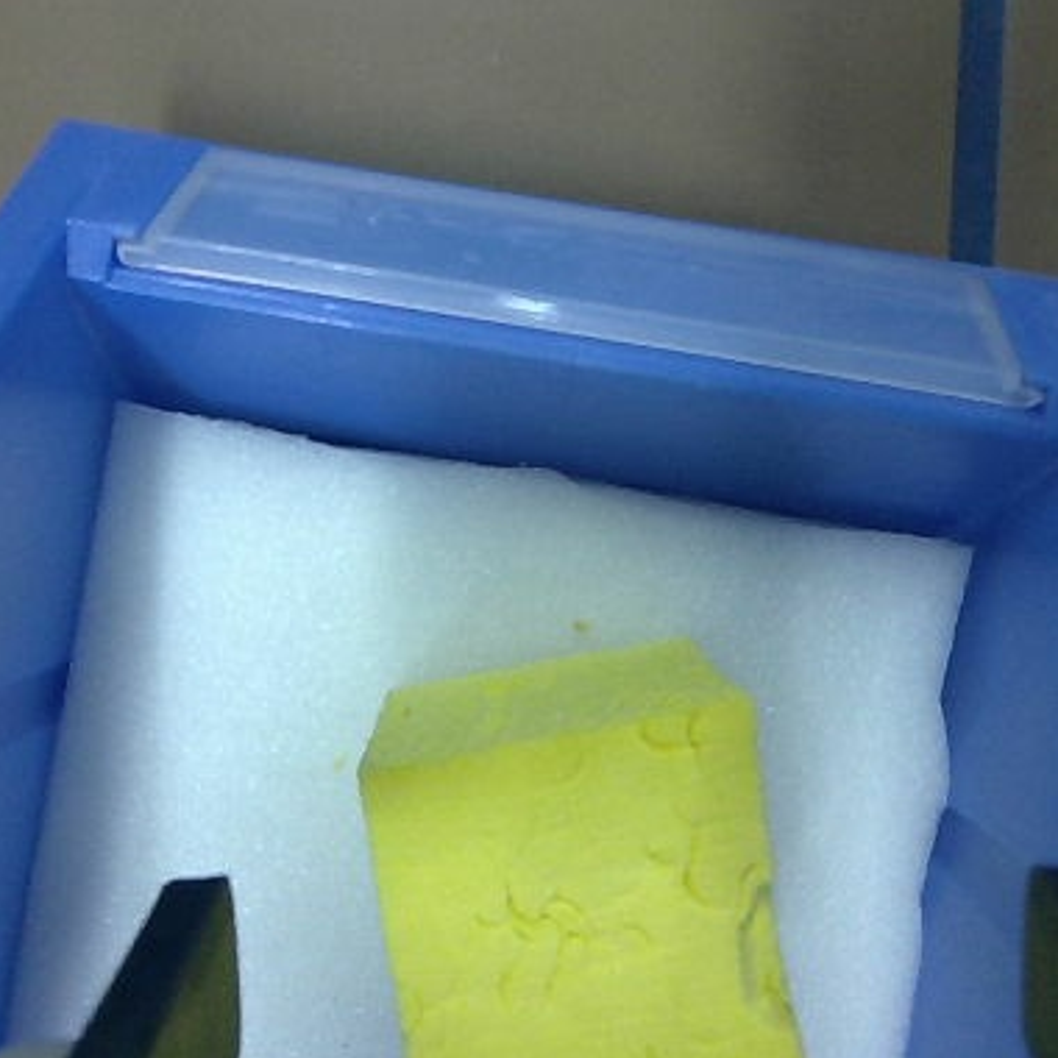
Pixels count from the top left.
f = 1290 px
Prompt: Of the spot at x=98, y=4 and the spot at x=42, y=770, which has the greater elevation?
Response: the spot at x=42, y=770

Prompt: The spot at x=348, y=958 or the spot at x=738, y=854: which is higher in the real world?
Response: the spot at x=738, y=854

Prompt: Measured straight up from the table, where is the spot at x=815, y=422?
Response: 0.060 meters

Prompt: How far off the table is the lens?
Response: 0.284 meters

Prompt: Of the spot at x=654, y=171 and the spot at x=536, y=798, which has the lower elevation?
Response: the spot at x=654, y=171

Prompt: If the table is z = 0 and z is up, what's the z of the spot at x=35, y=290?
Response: 0.079 meters

